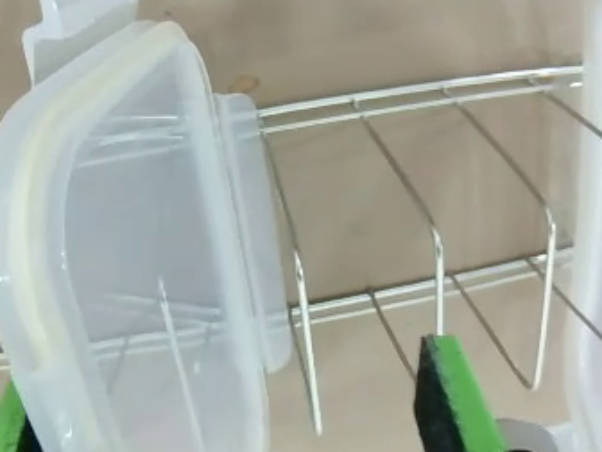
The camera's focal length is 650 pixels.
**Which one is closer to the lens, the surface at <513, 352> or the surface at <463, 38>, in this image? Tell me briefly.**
The surface at <463, 38>, it seems.

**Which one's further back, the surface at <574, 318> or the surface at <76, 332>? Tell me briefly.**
The surface at <574, 318> is more distant.

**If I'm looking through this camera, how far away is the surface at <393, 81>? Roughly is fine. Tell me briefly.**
About 0.25 meters from the camera.

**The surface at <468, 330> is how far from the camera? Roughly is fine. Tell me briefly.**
Around 0.31 meters.

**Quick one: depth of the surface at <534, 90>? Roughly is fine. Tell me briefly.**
I'd estimate 0.25 meters.

